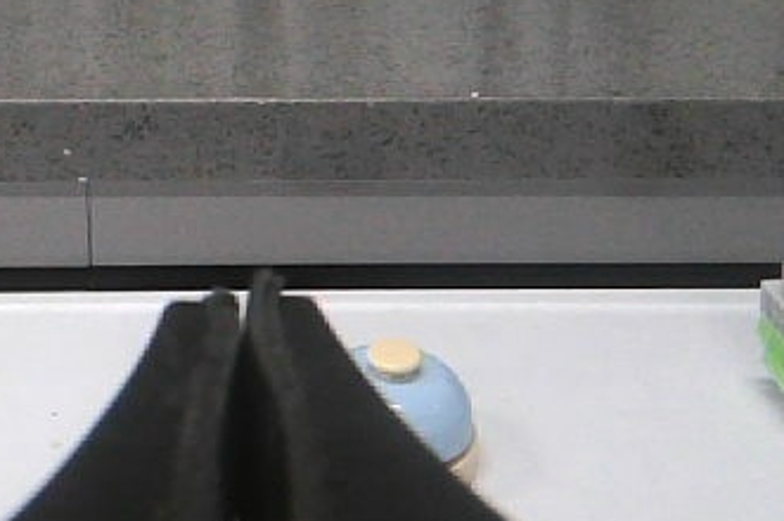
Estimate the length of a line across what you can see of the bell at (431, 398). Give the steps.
Actual size: about 4.9 cm
Edges: (375, 338), (472, 442)
Size in the image = sqrt((472 - 375)^2 + (442 - 338)^2) = 142 px
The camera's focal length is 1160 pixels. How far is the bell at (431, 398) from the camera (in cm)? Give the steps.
Distance = focal length * actual size / size in the image = 1160 * 4.9 / 142 = 40.0 cm
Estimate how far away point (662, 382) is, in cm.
47.4
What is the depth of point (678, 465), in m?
0.425
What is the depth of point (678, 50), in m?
0.571
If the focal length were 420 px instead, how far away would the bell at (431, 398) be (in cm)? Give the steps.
Distance = focal length * actual size / size in the image = 420 * 4.9 / 142 = 14.5 cm
